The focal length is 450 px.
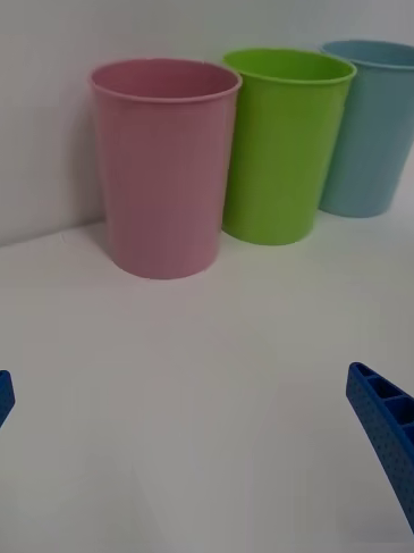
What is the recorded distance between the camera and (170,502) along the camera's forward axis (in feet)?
1.113

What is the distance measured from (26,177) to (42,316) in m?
0.183

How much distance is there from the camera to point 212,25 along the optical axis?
55.7cm

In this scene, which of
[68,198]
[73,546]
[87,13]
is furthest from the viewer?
[68,198]

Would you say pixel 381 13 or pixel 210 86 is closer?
pixel 210 86

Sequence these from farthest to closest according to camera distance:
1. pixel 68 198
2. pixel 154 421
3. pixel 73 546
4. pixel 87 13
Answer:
1. pixel 68 198
2. pixel 87 13
3. pixel 154 421
4. pixel 73 546

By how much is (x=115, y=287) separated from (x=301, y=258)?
248 millimetres

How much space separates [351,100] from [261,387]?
39.3 cm

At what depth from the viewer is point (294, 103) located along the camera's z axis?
48.9cm

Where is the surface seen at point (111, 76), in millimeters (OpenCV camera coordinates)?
(-108, -228, 491)

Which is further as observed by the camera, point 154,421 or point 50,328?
point 50,328

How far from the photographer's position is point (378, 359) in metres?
0.460

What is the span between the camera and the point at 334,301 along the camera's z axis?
20.96 inches

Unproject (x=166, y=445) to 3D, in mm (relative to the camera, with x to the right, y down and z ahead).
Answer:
(-34, 140, 375)

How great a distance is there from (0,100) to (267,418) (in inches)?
17.29

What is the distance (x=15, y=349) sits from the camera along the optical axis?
451mm

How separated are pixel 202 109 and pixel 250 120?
0.111m

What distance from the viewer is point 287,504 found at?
0.343 m

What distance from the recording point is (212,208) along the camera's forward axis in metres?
0.520

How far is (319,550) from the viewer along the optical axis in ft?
1.056

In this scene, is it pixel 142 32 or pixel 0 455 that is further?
pixel 142 32

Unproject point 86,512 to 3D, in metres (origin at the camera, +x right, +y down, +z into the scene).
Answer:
(-0.088, 0.172, 0.328)

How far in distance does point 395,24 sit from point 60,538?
2.693 ft
